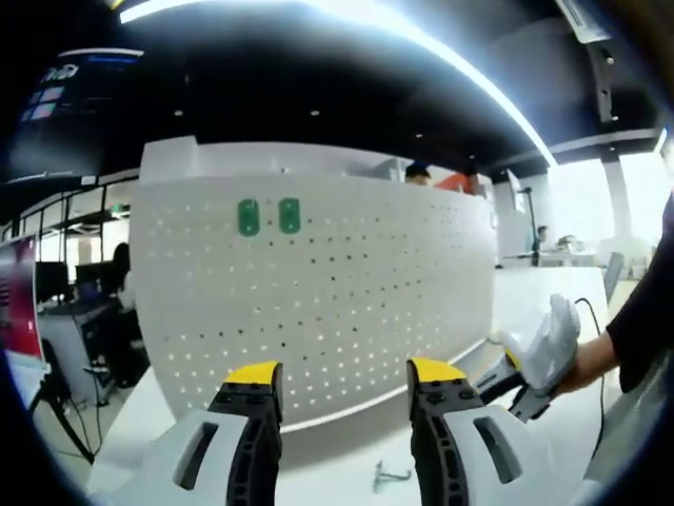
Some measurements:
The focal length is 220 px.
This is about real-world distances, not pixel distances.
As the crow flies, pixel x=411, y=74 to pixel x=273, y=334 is 259.8cm.
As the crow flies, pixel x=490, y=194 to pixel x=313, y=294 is 541.9cm.
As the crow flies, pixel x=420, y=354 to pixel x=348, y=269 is 22.3cm.
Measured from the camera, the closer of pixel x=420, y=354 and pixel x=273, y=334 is pixel x=273, y=334.
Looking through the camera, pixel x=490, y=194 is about 417.8cm away.
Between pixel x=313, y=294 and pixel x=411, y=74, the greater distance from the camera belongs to pixel x=411, y=74.
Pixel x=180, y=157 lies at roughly 199.8cm from the camera.
